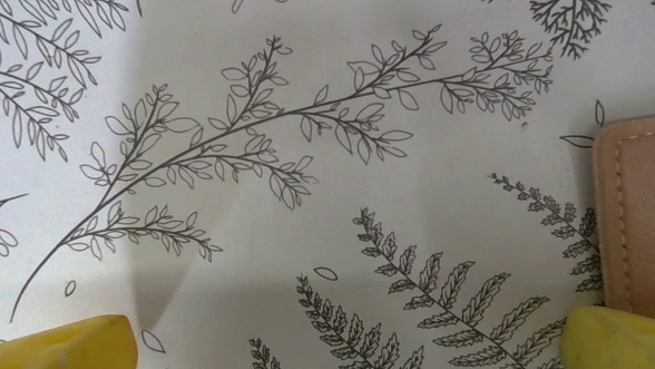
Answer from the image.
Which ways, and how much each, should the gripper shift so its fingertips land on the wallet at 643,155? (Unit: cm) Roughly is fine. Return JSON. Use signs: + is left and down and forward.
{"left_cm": -6, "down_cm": -4, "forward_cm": 1}
